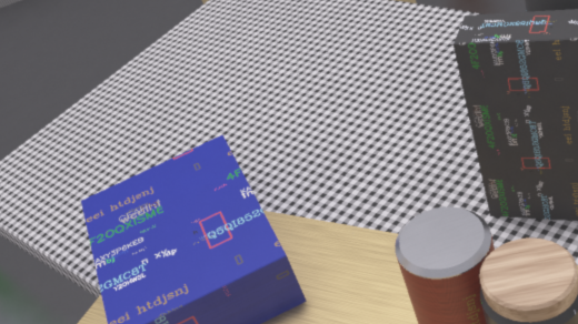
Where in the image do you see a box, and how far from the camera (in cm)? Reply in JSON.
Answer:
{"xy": [534, 112], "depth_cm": 63.8}

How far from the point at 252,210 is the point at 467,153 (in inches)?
8.72

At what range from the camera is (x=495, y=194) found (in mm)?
713

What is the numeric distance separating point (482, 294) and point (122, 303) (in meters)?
0.315

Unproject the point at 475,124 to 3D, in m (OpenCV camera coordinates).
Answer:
(0.150, -0.030, 0.668)

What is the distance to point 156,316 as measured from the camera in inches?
26.68

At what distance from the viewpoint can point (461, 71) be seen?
25.05 inches

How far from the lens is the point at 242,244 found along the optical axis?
2.336ft

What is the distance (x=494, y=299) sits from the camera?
509mm

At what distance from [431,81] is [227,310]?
370mm

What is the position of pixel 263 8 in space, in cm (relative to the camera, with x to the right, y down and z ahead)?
(-3.5, -21.8, 116.8)

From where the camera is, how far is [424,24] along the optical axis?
3.304ft

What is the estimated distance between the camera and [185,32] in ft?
3.884

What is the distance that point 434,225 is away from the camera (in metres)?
0.573
